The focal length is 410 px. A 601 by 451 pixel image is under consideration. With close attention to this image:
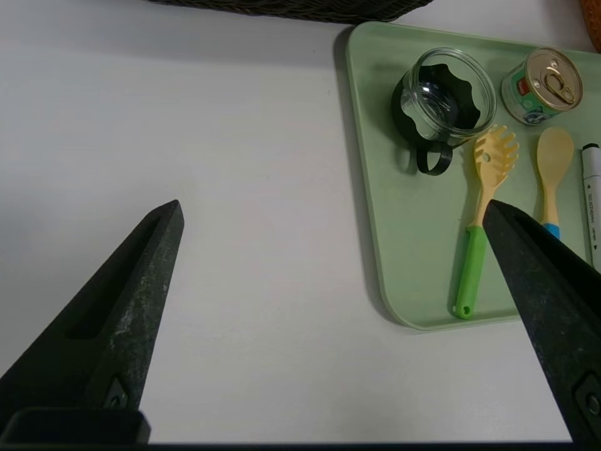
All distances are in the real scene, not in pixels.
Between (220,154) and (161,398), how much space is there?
169 millimetres

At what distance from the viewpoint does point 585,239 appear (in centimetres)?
38.3

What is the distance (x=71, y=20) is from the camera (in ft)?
0.94

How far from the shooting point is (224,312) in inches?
10.71

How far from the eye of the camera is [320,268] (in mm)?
299

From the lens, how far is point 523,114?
38.4 centimetres

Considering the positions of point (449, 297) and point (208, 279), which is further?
point (449, 297)

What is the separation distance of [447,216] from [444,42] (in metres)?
0.17

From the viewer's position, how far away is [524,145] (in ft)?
1.27

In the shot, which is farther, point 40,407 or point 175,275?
point 175,275

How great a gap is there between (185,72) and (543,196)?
0.33 meters

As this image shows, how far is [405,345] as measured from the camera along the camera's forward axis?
304 mm

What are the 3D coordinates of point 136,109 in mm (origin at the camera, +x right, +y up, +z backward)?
(-117, 83, -286)

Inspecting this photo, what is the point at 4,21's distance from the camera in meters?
0.27

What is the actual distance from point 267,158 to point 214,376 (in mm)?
159

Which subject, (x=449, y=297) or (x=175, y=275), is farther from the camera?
(x=449, y=297)

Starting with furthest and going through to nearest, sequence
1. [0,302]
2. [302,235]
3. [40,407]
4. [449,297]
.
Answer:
[449,297] → [302,235] → [0,302] → [40,407]

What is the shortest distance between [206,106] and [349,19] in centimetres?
15.4

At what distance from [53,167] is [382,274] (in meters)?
0.24

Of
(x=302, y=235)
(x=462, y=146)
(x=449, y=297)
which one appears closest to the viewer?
(x=302, y=235)

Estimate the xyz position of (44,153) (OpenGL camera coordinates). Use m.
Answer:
(-0.169, 0.047, -0.262)

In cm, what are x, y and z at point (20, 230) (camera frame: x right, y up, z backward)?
(-17.4, -0.3, -24.8)

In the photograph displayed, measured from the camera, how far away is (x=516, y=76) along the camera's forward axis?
14.82 inches
